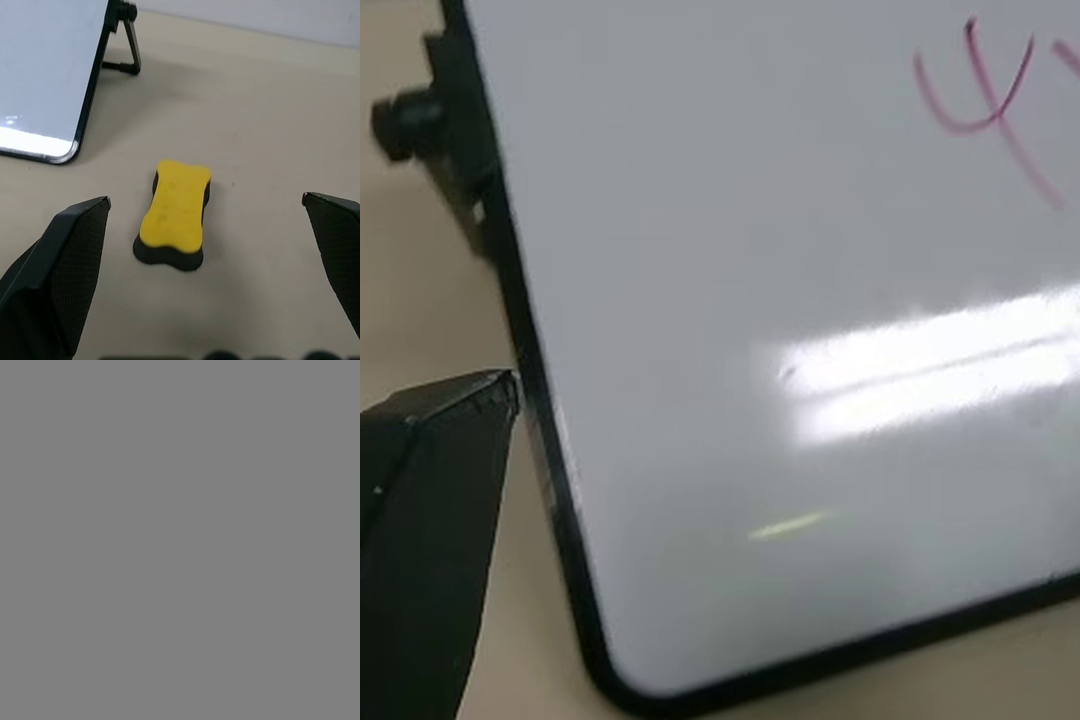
<question>How far is point (561, 180) from where the picture was taken in cm? Number only.</question>
<answer>17.8</answer>
<question>Point (891, 110): less than 30 cm from camera? True or false?</question>
<answer>True</answer>
<question>Give the 3D distance separating point (842, 326) and point (561, 180). Give it in cm. Number only.</question>
<answer>6.2</answer>
<question>If I'm looking through this camera, how far away is point (693, 468) in cm? Number only.</question>
<answer>16.7</answer>
